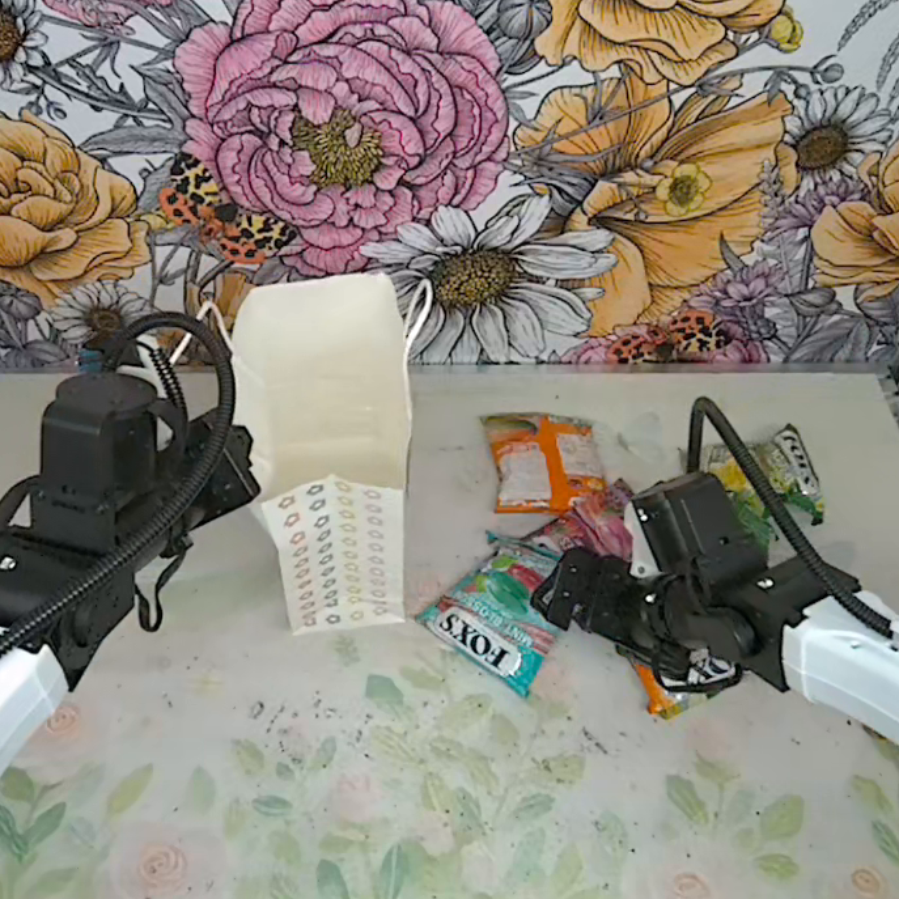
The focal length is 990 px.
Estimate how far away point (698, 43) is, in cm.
96.1
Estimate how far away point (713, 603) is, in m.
0.680
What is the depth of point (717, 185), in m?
1.076
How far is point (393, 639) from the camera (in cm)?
98.8
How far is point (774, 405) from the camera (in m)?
1.234
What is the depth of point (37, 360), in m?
1.268
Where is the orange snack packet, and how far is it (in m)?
(542, 461), 1.108 m
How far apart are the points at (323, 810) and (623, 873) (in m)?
0.266
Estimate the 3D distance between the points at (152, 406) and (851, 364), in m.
1.024
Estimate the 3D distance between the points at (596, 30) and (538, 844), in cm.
75.4
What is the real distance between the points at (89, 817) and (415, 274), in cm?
67.1
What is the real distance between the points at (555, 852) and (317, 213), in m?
0.694
